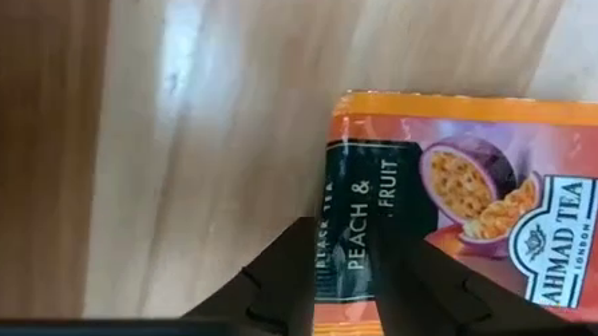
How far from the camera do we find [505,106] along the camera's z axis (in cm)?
9.3

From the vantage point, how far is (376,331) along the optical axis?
103 mm

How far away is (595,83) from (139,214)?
11.2 centimetres

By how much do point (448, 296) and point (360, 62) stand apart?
0.054 meters

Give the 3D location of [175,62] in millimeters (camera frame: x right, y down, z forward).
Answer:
(-27, -23, 96)

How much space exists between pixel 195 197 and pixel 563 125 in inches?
3.33

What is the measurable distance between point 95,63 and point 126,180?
27mm

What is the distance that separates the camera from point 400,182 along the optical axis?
3.73 inches

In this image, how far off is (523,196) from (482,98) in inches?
0.92

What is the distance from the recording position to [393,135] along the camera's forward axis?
9.3cm

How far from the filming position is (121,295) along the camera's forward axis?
0.111 meters

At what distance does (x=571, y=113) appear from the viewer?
9.3 cm

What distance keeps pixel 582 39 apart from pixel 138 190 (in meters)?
0.108

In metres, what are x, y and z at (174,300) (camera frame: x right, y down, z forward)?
(-0.032, 0.034, 0.111)

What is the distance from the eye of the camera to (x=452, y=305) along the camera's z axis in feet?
0.206

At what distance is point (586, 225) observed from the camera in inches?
3.73

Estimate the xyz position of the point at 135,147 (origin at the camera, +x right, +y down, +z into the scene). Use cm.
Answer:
(-3.8, -0.5, 10.1)

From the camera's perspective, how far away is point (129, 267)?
10.8 centimetres
